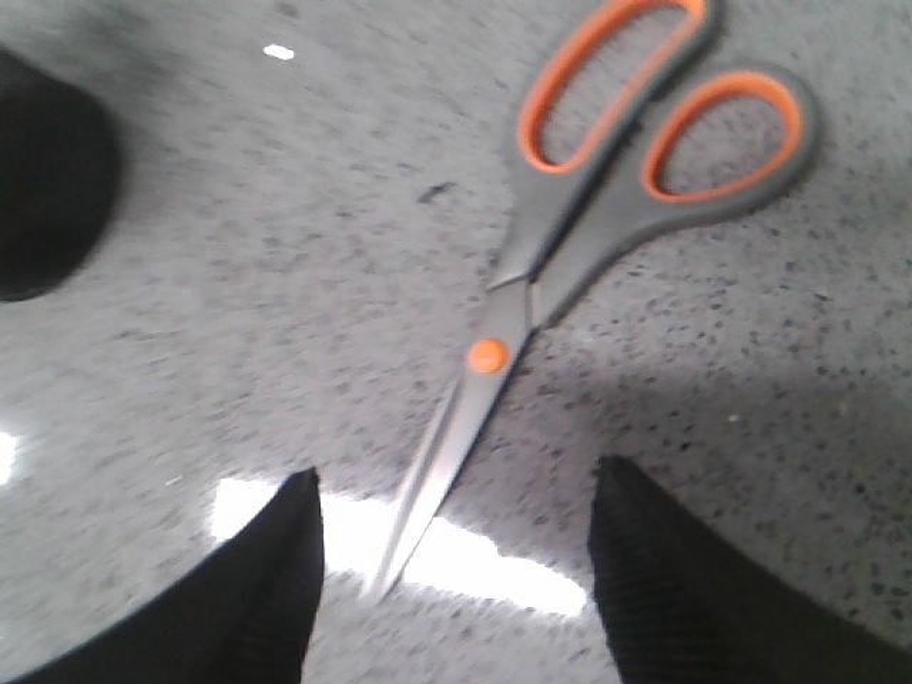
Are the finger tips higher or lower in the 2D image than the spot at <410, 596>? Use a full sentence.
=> In the 2D image, the finger tips appear higher than the spot at <410, 596>.
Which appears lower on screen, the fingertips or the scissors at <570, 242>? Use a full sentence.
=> The fingertips are lower in the image.
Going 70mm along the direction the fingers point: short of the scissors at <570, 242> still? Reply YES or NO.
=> YES
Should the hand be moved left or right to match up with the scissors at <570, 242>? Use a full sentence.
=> To bring the tool in line with the scissors at <570, 242>, nudge it right.
